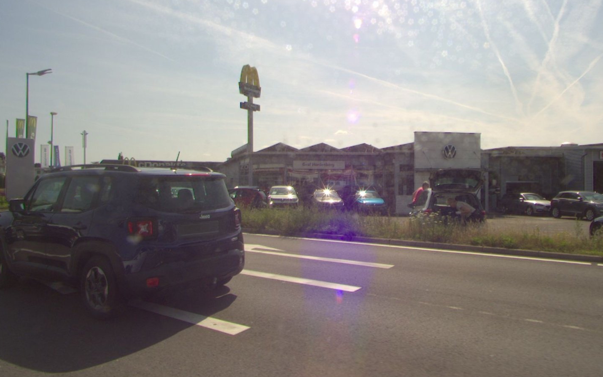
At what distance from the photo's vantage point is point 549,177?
29774 mm

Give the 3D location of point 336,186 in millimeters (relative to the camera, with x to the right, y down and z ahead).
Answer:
(3217, -173, 37409)

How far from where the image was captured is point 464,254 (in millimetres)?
7729

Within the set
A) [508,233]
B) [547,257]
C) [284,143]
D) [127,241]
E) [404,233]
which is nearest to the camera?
[127,241]

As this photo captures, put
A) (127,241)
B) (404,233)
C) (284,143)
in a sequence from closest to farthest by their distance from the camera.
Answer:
1. (127,241)
2. (404,233)
3. (284,143)

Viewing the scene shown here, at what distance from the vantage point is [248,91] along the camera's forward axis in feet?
145

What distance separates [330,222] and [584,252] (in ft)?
18.4

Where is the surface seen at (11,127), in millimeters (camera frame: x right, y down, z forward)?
(-35195, -7276, 54130)

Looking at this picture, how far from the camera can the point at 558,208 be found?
22532 mm

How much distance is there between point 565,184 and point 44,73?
120 feet

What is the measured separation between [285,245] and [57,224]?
190 inches

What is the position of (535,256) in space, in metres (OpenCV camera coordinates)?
(4.30, 1.20, 7.27)

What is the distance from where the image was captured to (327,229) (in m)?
10.3

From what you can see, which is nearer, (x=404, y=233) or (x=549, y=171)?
(x=404, y=233)

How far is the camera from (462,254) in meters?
7.76

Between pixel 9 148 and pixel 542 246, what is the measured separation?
29.3 meters

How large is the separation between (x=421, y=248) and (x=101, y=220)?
6.01m

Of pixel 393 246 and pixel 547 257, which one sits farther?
pixel 393 246

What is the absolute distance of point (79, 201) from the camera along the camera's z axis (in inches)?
204

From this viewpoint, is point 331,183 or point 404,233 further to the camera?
point 331,183

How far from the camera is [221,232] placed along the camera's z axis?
4.90 metres

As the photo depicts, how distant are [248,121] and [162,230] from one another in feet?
135

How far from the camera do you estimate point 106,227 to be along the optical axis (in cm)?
460
